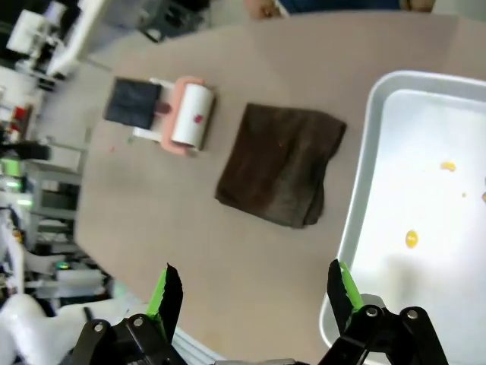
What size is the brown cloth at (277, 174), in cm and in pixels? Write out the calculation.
Actual size ≈ 16.0 cm
Opposite edges: (263, 218), (299, 109)
Apparent size = √((299 - 263)² + (218 - 109)²) = 115 px
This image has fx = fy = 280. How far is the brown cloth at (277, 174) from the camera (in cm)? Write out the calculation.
Depth = focal length × actual size / apparent size = 280 × 16.0 / 115 = 39.0 cm
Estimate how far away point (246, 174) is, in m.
0.412
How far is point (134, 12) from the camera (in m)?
1.799
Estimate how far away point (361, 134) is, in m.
0.331
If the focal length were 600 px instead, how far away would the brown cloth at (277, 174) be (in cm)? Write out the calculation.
Depth = focal length × actual size / apparent size = 600 × 16.0 / 115 = 83.5 cm
